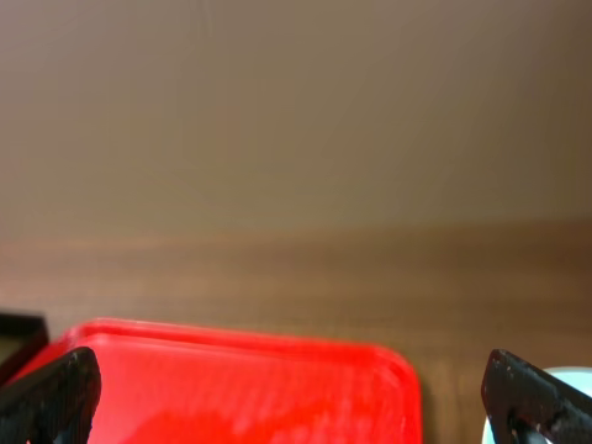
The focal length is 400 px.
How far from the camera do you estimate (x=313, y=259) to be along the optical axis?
1.930 ft

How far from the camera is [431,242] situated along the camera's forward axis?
0.59 m

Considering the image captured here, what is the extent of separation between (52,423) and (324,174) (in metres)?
0.57

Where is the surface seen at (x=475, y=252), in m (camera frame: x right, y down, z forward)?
(0.249, 0.042, 0.557)

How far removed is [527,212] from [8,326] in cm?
73.4

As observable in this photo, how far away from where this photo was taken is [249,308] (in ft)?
1.65

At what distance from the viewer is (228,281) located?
1.846 ft

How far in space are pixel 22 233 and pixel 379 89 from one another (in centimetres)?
71.1

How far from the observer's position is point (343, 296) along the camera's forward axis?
1.647 feet

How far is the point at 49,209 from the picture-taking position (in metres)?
0.73

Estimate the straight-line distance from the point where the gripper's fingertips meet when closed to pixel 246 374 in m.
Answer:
0.34

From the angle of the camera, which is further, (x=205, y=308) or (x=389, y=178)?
(x=389, y=178)

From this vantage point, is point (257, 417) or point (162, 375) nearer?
point (257, 417)

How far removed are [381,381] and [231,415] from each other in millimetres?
143

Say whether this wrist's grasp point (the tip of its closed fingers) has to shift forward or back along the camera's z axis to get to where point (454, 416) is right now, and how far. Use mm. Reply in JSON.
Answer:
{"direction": "forward", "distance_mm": 245}

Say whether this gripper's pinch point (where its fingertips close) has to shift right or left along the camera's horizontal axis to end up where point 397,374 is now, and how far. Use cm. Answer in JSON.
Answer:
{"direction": "right", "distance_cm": 9.8}

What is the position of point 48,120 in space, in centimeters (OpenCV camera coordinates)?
(-40.6, -16.7, 64.7)

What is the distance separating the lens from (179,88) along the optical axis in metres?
0.60

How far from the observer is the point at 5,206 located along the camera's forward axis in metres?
0.74

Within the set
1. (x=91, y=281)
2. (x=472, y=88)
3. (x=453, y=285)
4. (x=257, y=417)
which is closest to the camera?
(x=257, y=417)

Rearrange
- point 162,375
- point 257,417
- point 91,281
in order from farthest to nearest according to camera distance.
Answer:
point 91,281 → point 162,375 → point 257,417

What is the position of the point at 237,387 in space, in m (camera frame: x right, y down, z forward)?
(-0.057, 0.162, 0.390)

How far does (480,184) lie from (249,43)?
39.7cm

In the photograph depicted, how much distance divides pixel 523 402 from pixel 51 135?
0.76m

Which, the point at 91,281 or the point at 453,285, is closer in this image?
the point at 453,285

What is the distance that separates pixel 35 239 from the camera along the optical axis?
76.7cm

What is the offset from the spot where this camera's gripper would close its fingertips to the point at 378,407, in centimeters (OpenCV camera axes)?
(7.4, 12.9, 25.8)
